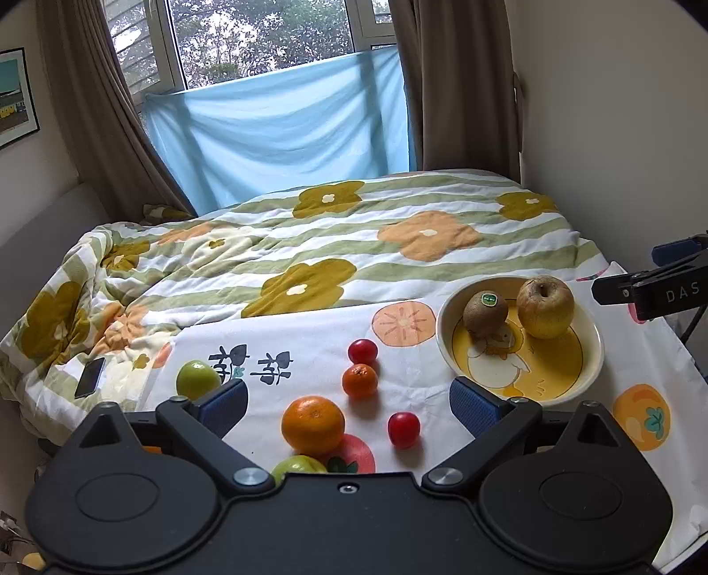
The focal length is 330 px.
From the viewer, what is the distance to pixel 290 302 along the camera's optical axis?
771 mm

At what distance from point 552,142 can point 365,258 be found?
0.94m

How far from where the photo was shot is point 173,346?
0.45m

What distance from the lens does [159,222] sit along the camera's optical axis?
58.15 inches

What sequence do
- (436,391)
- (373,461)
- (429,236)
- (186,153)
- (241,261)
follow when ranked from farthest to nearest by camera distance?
(186,153), (241,261), (429,236), (436,391), (373,461)

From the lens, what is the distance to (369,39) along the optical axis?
116.2cm

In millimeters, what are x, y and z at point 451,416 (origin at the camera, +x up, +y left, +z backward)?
(-108, -101, -301)

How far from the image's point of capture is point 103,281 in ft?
2.98

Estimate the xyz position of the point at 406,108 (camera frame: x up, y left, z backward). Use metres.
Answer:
(0.964, -0.282, -1.381)

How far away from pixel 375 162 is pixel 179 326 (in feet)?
4.01

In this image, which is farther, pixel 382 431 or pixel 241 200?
pixel 241 200

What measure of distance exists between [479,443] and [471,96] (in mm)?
1570

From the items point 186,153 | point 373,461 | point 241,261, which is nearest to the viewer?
point 373,461

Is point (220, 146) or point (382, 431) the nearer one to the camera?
point (382, 431)

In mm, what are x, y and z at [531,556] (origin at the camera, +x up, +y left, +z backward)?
(-41, -30, -36)

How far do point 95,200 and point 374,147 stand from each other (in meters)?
1.47

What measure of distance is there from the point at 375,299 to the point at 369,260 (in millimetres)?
170

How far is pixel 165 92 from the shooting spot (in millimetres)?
1209

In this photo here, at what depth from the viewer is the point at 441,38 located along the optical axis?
3.255ft

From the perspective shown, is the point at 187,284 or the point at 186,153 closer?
the point at 187,284

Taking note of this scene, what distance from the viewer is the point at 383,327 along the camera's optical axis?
0.41 m

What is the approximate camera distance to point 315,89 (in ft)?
4.27

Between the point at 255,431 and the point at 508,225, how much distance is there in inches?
35.37
